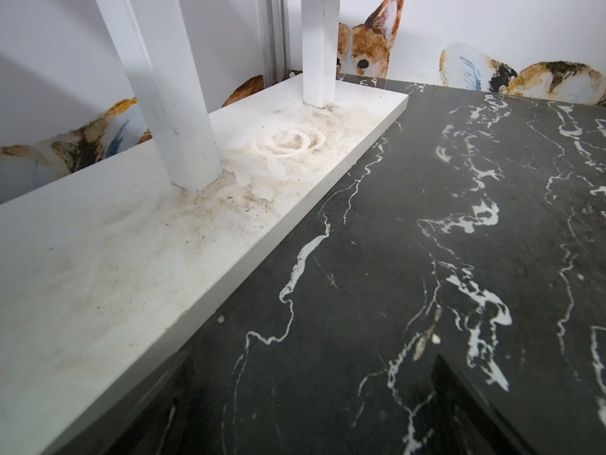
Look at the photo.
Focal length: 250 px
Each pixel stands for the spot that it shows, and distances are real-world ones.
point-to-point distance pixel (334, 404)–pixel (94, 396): 0.09 meters
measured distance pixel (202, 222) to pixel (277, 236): 0.04 meters
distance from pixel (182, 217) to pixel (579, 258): 0.24 meters
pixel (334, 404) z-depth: 0.11 meters
